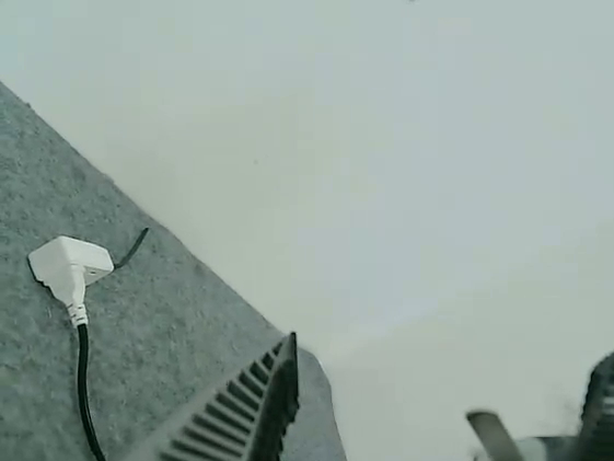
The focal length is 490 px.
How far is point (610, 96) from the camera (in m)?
0.568
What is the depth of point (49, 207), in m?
0.369
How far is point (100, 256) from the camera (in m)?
0.347
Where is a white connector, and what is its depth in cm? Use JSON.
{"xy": [69, 263], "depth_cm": 31.7}
